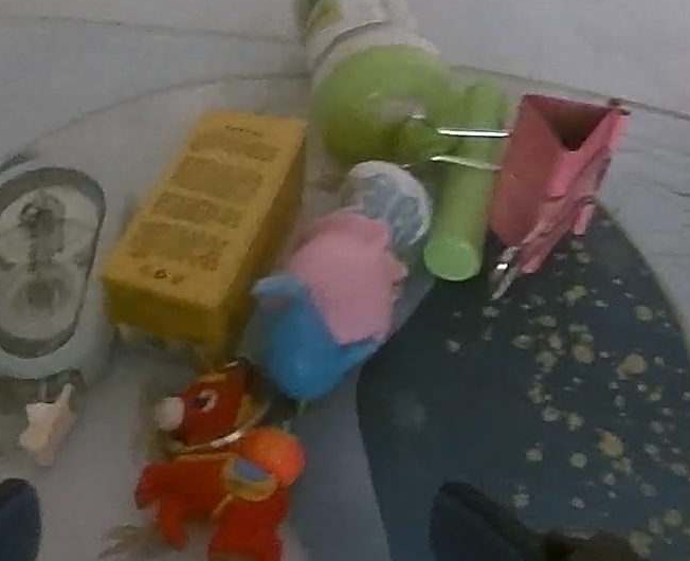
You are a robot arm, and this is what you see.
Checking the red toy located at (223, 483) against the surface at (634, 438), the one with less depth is the red toy located at (223, 483).
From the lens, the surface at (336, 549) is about 0.177 m away.
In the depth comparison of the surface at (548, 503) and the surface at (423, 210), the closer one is the surface at (548, 503).
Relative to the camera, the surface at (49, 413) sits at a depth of 0.181 m.
